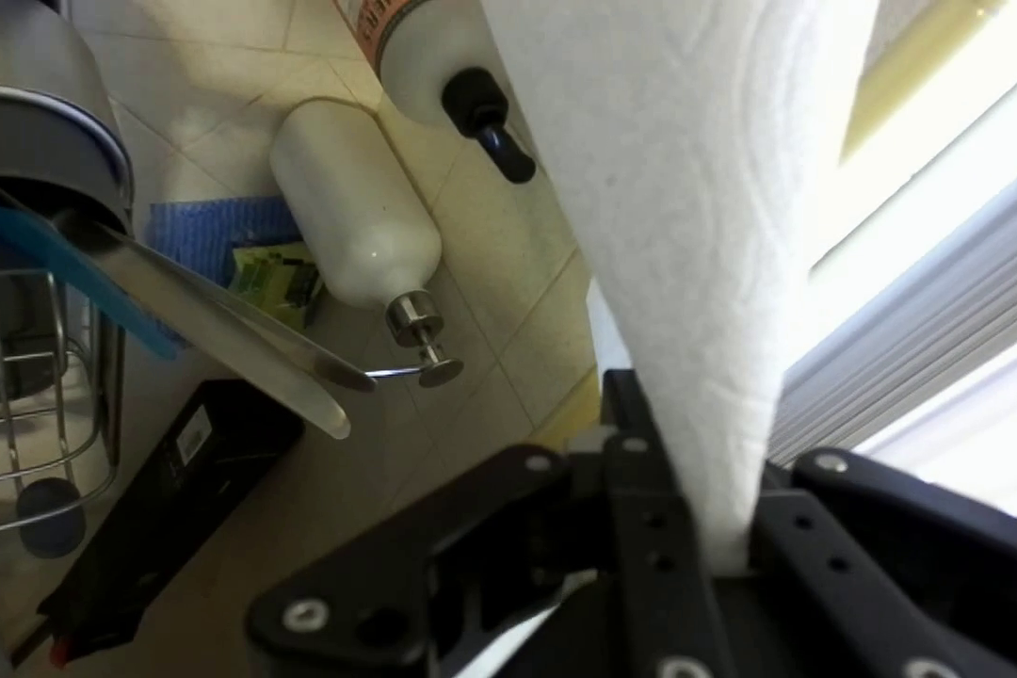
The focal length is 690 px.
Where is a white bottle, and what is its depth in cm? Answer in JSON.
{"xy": [355, 202], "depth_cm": 42.7}
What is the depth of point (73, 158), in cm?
24.6
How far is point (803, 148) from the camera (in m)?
0.106
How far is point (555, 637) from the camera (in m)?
0.085
